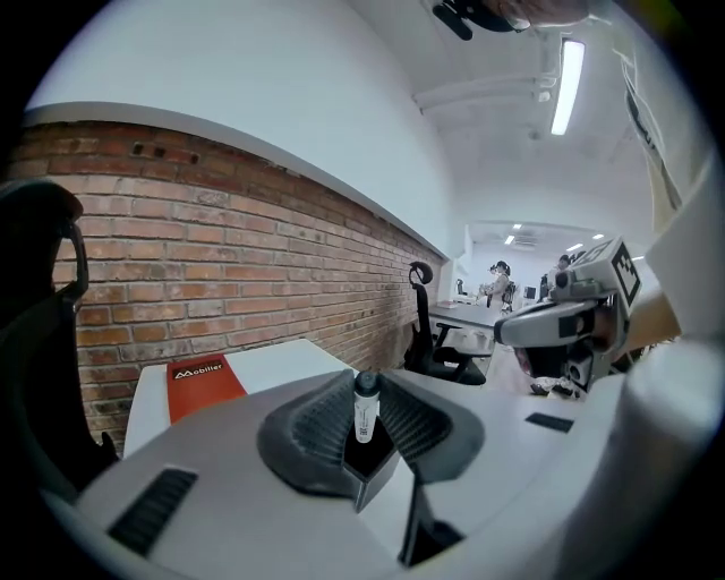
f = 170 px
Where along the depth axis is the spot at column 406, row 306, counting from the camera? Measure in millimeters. 1641 mm
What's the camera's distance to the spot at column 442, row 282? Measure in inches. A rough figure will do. 105 in
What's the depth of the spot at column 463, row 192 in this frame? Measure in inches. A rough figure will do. 94 in
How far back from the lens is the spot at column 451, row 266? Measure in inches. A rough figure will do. 102 in
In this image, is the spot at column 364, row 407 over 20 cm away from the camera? No
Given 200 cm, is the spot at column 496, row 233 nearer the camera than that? No
